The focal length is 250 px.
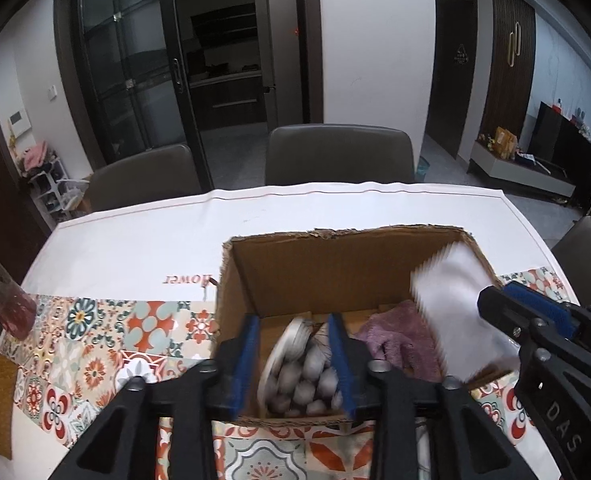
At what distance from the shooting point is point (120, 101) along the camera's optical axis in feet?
3.578

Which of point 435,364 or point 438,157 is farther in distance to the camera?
point 438,157

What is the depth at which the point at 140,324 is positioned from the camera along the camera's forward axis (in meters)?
0.317

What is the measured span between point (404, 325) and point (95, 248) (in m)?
0.657

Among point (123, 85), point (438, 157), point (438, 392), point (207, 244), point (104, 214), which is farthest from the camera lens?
point (438, 157)

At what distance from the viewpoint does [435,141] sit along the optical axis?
278.0 centimetres

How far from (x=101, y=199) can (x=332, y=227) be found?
65.8 cm

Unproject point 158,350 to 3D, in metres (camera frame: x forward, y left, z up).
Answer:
(0.287, 0.197, -0.155)

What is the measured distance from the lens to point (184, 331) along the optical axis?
0.311 m

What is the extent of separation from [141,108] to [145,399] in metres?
1.693

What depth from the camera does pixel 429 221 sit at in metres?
0.458

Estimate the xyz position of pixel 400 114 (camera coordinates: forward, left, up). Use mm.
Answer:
(1158, -581, 710)

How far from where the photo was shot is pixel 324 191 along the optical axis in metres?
0.538

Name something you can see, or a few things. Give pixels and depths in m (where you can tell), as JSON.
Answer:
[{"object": "mauve fluffy cloth", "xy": [396, 338], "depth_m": 0.232}, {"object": "open brown cardboard box", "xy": [316, 274], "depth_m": 0.251}, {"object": "black-and-white spotted fabric mitt", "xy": [300, 370]}]

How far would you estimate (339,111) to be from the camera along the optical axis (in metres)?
1.170

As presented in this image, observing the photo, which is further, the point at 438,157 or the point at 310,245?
the point at 438,157

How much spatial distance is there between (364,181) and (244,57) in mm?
3273

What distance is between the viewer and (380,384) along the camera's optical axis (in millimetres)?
67
